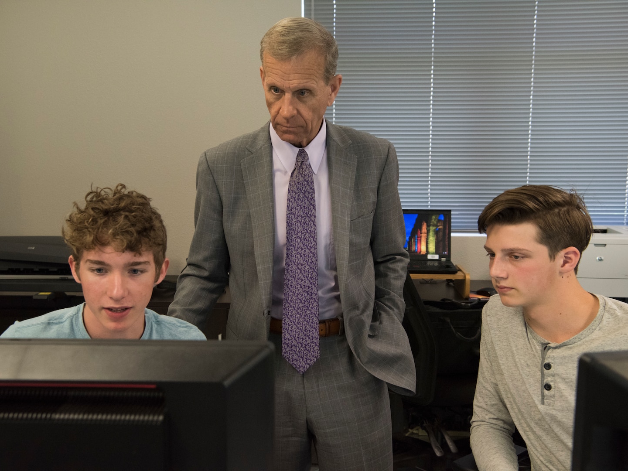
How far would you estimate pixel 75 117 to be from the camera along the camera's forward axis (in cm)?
290

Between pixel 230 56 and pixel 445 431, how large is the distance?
2.23m

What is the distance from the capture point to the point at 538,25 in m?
3.08

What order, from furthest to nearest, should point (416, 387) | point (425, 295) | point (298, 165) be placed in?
point (425, 295) > point (416, 387) > point (298, 165)

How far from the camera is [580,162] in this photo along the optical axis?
3182mm

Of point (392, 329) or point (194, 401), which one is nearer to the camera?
point (194, 401)

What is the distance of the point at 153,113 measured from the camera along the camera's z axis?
289cm

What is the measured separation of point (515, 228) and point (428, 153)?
1964mm

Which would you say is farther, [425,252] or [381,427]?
[425,252]

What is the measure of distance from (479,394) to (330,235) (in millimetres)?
554

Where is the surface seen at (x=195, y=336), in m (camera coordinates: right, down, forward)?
(-0.26, 0.22, 1.20)

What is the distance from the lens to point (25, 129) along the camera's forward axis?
2.91 m

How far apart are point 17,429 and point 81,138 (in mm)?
2754

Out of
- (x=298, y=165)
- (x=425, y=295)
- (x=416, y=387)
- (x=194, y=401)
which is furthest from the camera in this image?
(x=425, y=295)

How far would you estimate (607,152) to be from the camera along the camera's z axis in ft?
10.4

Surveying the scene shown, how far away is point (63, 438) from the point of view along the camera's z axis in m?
0.45

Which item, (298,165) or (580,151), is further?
(580,151)

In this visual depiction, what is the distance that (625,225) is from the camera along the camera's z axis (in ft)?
10.4

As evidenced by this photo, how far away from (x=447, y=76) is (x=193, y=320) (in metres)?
2.39

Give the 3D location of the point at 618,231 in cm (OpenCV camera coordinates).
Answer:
(156, -2, 278)

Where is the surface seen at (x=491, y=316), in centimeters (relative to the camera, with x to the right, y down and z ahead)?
(46, 21, 141)

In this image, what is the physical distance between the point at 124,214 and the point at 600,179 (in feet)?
9.71

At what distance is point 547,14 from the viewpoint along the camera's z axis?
10.1 feet
